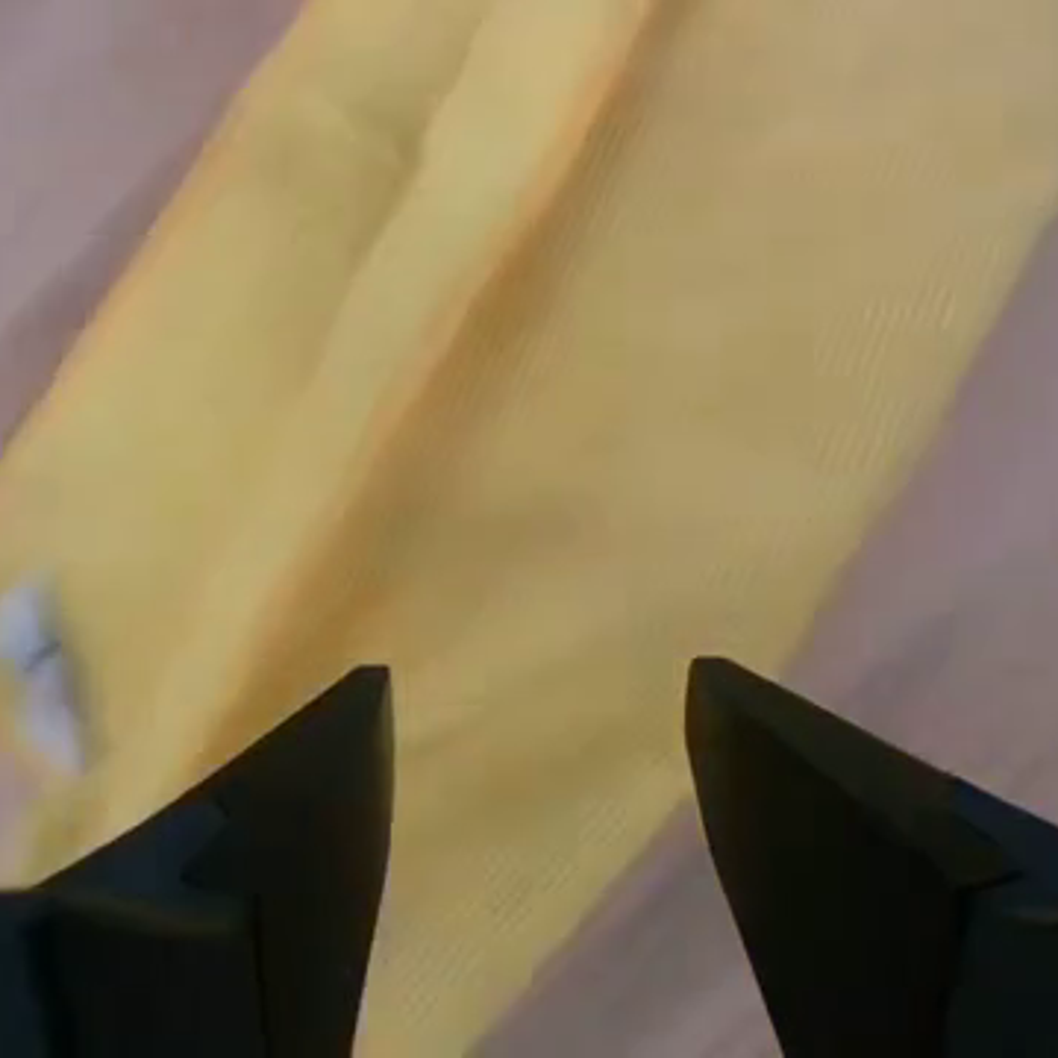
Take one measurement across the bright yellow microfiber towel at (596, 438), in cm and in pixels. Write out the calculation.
Physical span ~ 15.2 cm
Endpoints: (191, 174), (824, 587)
Span in the image = sqrt((824 - 191)**2 + (587 - 174)**2) = 756 px
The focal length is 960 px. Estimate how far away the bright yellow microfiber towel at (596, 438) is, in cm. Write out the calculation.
Depth = focal length * physical span / span in the image = 960 * 15.2 / 756 = 19.3 cm
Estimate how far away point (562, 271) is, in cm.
18.8
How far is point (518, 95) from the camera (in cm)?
18.7
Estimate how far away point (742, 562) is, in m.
0.18
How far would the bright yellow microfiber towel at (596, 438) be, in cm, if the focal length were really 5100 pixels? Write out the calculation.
Depth = focal length * physical span / span in the image = 5100 * 15.2 / 756 = 102.5 cm
